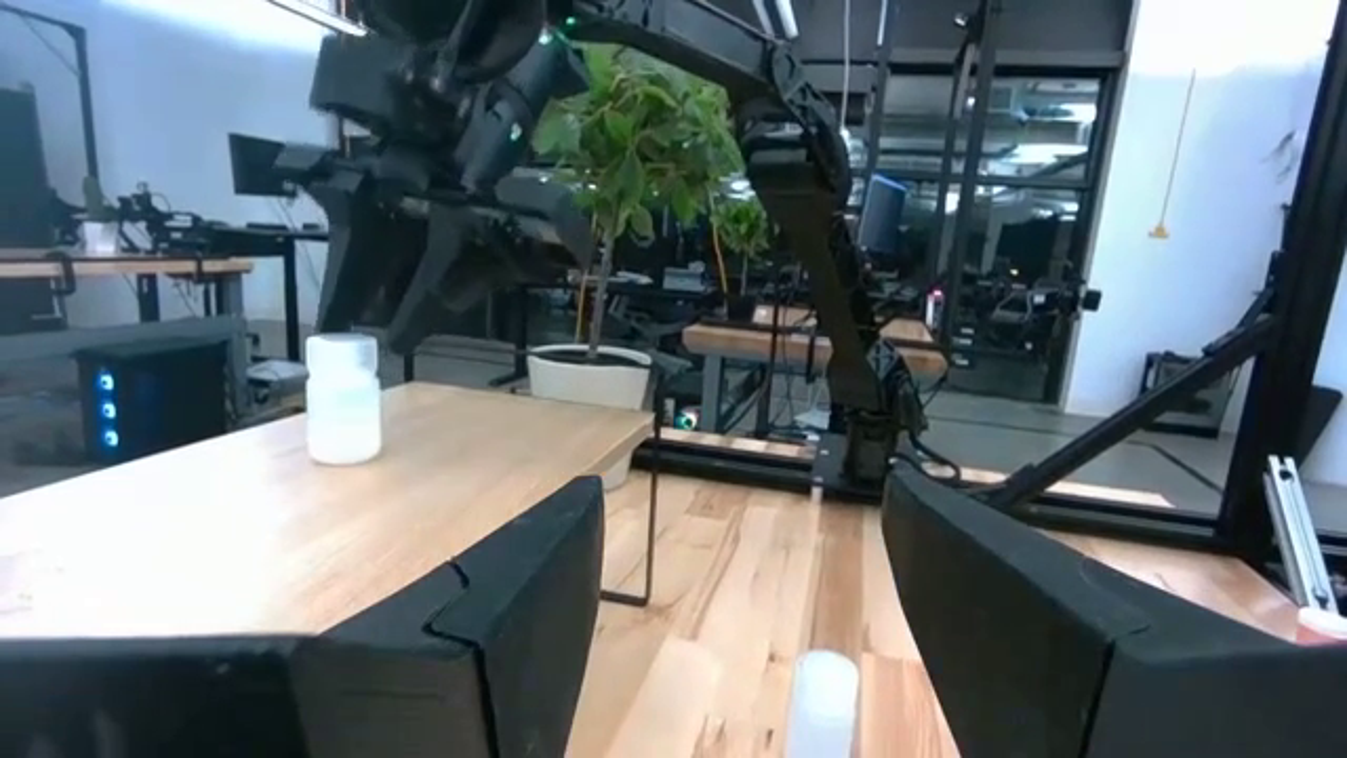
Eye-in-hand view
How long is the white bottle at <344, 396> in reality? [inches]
2.5
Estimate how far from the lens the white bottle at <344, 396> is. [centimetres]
32.5
